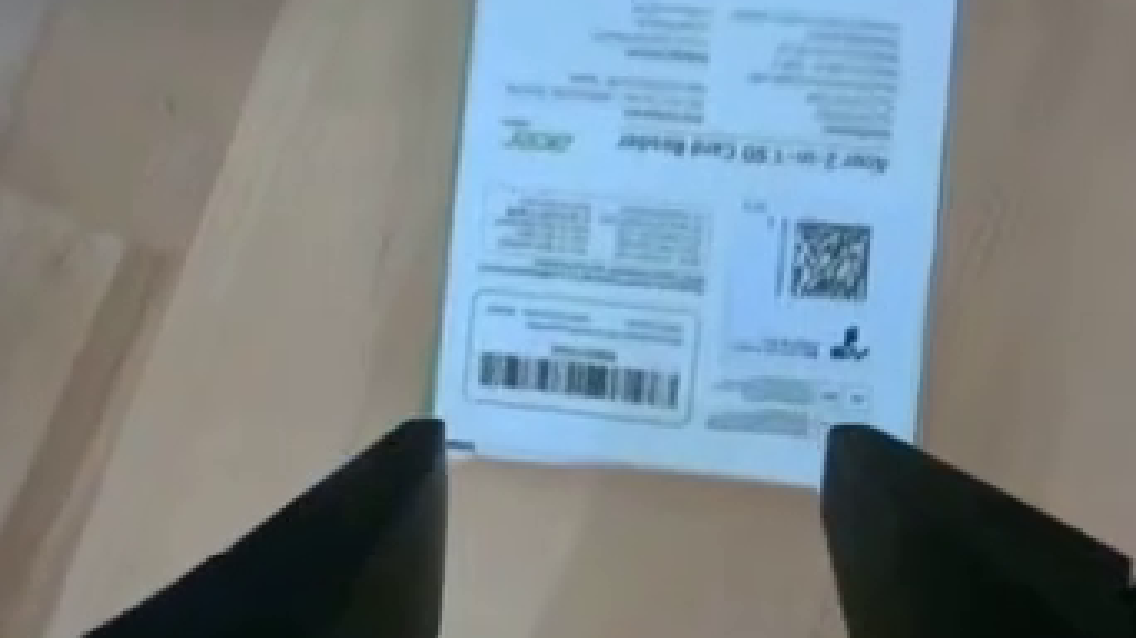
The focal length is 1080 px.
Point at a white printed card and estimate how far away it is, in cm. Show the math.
Position in the image: (712, 144)
Edges: (462, 116), (945, 164)
Apparent size = sqrt((945 - 462)^2 + (164 - 116)^2) = 485 px
Actual size: about 8.4 cm
Depth = focal length * actual size / apparent size = 1080 * 8.4 / 485 = 18.7 cm
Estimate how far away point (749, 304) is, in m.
0.187
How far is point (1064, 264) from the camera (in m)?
0.194
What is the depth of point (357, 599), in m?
0.071
